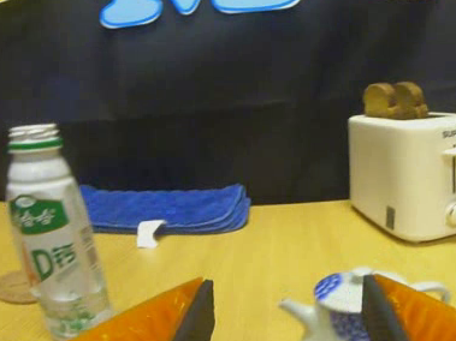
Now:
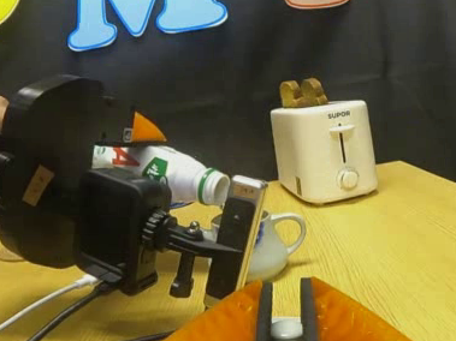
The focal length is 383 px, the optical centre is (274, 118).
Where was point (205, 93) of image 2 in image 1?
[262, 83]
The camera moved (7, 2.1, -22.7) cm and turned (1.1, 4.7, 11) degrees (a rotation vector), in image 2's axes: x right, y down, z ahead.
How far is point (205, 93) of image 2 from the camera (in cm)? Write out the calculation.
In image 1: (262, 83)
Lens distortion: too large to triangulate
Estimated depth ≈ 78.5 cm
